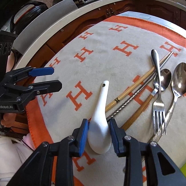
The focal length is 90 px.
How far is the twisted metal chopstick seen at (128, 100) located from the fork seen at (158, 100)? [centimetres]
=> approximately 4.8 cm
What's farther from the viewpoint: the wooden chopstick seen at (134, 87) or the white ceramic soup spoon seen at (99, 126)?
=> the wooden chopstick
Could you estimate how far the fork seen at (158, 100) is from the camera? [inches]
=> approximately 4.1 in
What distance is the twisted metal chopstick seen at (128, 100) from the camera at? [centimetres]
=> approximately 12.3 cm
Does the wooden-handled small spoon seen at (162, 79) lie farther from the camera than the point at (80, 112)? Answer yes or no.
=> no
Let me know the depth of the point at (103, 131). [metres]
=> approximately 0.105 m
